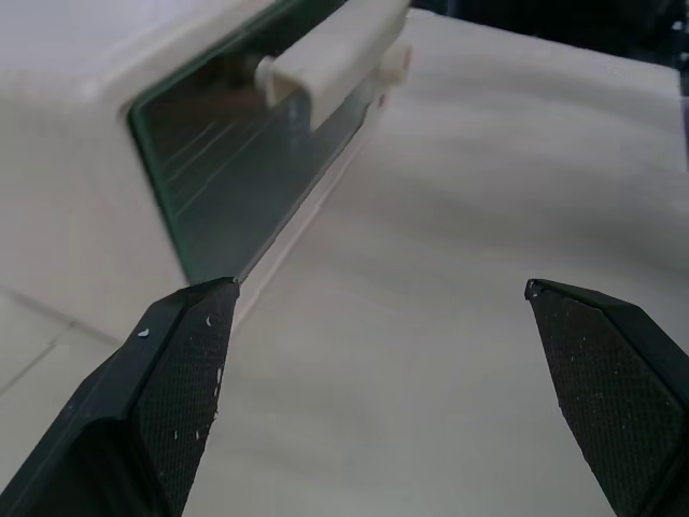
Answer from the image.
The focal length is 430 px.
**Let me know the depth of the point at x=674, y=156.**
17.3 in.

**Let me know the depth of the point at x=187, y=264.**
6.9 in.

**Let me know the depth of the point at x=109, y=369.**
2.5 in.

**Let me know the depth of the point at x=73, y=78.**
4.8 in.

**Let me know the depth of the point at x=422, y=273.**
12.3 in.

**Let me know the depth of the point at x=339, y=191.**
14.5 in.

